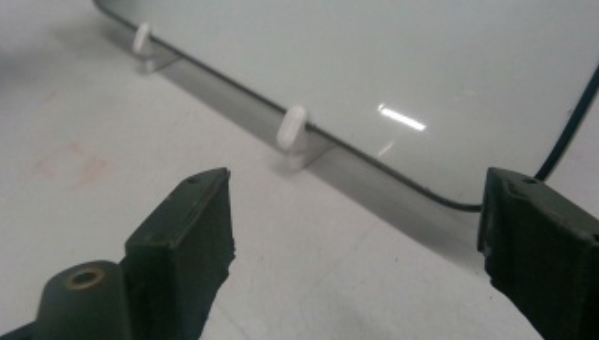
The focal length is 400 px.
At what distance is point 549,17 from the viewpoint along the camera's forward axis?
13.4 centimetres

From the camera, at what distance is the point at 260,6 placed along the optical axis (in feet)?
0.730

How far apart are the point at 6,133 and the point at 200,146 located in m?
0.148

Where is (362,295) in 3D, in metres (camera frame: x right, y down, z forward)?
(0.026, 0.053, 0.164)

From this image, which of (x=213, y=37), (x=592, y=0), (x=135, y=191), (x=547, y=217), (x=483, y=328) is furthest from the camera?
(x=213, y=37)

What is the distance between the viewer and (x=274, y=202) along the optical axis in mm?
206

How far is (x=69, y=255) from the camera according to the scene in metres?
0.202

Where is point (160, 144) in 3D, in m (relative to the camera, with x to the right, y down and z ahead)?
(-0.087, -0.016, 0.252)

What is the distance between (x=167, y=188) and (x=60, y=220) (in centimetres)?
5.8

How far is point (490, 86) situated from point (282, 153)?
120 mm

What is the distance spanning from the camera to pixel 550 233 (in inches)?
2.85

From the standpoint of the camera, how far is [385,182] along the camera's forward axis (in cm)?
20.5

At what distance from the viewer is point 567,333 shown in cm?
7.0

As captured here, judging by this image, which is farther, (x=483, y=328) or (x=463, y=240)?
(x=463, y=240)

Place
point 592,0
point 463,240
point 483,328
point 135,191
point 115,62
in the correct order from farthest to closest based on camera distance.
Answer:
point 115,62 > point 135,191 > point 463,240 > point 483,328 > point 592,0

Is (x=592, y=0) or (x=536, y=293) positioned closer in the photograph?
(x=536, y=293)

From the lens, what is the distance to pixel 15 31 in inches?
15.81

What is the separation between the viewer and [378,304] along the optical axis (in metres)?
0.160

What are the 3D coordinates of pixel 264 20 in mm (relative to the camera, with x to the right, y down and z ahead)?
(-19, -83, 220)

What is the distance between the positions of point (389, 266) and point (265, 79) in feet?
0.392

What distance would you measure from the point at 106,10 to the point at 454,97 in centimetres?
31.7

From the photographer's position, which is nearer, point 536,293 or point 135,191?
point 536,293

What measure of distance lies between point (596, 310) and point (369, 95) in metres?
0.129
